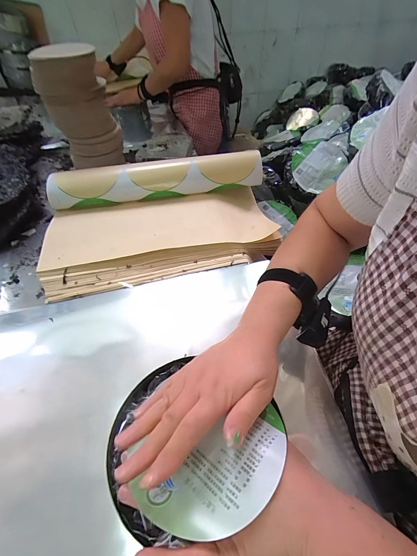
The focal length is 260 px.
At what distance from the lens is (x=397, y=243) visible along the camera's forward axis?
0.671ft

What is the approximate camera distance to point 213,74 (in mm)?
939

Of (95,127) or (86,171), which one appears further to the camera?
(95,127)

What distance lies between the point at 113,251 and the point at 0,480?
36.7 centimetres

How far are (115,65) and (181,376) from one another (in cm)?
161.8

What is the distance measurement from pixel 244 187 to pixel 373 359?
0.528 meters

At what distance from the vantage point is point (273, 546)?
0.200 m

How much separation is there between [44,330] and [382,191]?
503 millimetres

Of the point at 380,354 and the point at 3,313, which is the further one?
the point at 3,313

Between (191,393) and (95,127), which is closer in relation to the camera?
(191,393)

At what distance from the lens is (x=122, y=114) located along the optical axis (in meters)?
0.974

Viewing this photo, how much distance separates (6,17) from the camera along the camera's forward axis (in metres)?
1.157

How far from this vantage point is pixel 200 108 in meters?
0.940

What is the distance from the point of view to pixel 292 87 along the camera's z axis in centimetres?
155.7

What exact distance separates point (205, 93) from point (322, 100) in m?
0.929

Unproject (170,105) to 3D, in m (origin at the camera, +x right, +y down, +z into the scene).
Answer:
(-0.146, -0.658, 1.012)

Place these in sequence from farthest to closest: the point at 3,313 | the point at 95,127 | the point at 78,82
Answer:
the point at 95,127 → the point at 78,82 → the point at 3,313

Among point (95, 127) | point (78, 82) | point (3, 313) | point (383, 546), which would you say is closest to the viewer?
point (383, 546)

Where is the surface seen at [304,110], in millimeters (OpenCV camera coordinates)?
(460, -804, 1254)

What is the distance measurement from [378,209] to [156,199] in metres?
0.482

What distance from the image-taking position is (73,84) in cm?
61.5

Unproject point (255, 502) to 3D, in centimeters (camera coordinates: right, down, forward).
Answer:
(3.7, 17.8, 21.0)

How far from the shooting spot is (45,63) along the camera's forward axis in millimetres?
577
